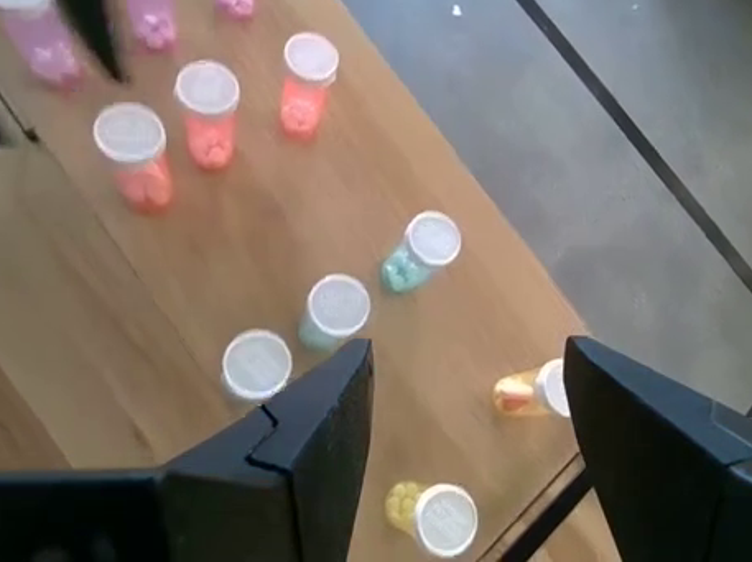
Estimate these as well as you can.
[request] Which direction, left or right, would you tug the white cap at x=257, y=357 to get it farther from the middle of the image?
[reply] Left
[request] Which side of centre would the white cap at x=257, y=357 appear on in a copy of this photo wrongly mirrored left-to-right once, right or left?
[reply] Right
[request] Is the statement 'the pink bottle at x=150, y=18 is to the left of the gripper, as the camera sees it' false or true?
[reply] True
